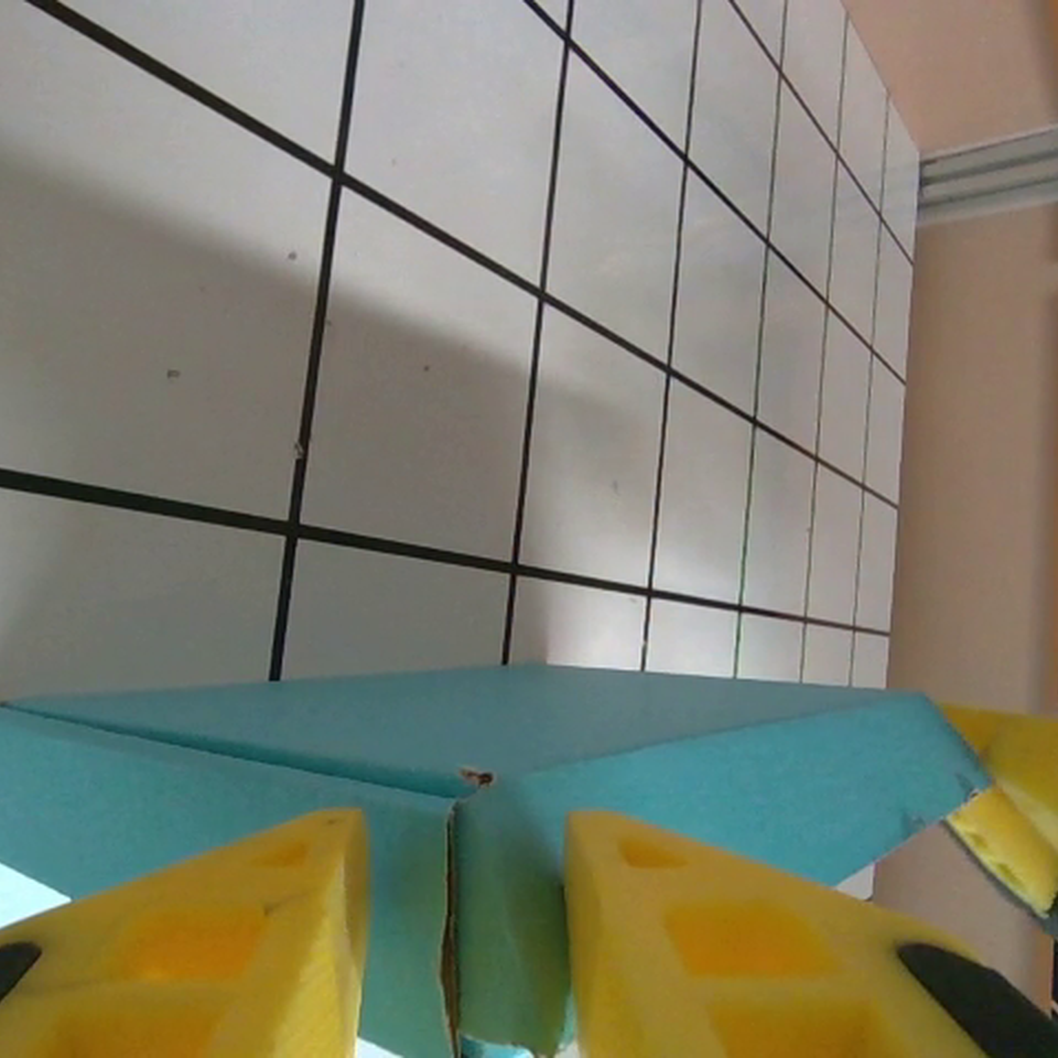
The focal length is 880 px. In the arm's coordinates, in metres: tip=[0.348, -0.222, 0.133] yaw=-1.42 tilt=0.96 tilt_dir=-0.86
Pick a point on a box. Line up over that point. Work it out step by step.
Box: pixel (472, 761)
Going straight down, the gripper lands at: (458, 851)
Offset right in the picture: about 0.013 m
Offset up in the picture: about 0.006 m
Picture right, in the arm's axes = (cos(yaw), sin(yaw)) = (cos(-1.42), sin(-1.42)) = (0.150, -0.989)
Picture up, in the arm's axes = (-sin(yaw), cos(yaw)) = (0.989, 0.150)
Move = offset right * picture right + offset up * picture up = 0.013 * (0.150, -0.989) + 0.006 * (0.989, 0.150) = (0.008, -0.012) m
New position = tip + move = (0.348, -0.222) + (0.008, -0.012) = (0.356, -0.234) m
Length of the move = sqrt(0.008^2 + (-0.012)^2) = 0.014 m
Lined up before the move (within 0.02 m)? 0.014 < 0.02, so yes
